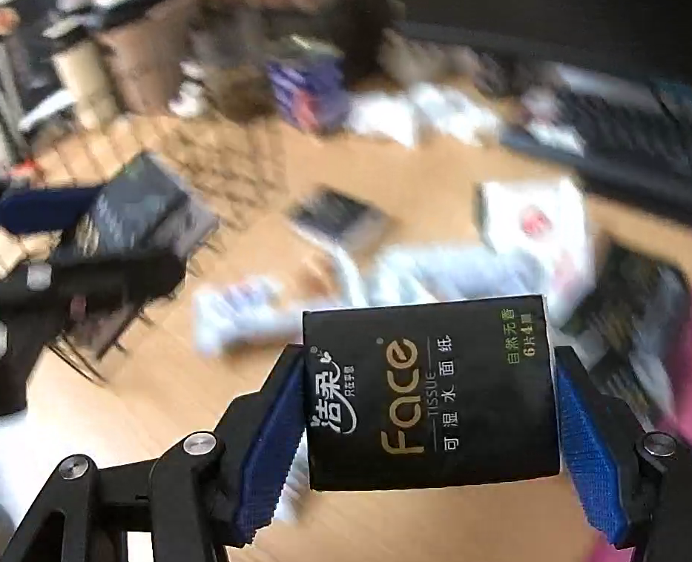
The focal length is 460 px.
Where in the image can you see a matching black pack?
(431,394)

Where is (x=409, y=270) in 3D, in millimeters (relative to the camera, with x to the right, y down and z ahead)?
(42, -6, 299)

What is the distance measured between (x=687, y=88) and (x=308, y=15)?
39.9cm

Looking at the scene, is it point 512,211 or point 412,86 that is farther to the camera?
point 412,86

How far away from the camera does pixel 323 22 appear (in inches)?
18.13

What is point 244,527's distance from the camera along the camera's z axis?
0.072m

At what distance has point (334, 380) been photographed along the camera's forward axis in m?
0.114

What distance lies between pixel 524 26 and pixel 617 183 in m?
0.159

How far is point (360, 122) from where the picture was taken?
1.466 ft

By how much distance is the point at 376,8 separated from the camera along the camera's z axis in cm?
50.7

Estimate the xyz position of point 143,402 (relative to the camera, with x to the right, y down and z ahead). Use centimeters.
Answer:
(-14.4, 8.6, 29.2)

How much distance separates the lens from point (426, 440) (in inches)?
4.17

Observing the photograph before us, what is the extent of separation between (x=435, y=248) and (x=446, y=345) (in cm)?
20.0

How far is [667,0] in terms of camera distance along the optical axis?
0.210 meters

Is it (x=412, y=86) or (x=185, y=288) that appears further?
(x=412, y=86)

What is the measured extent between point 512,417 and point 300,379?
53 mm

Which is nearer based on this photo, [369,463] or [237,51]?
[369,463]

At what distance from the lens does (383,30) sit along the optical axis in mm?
535
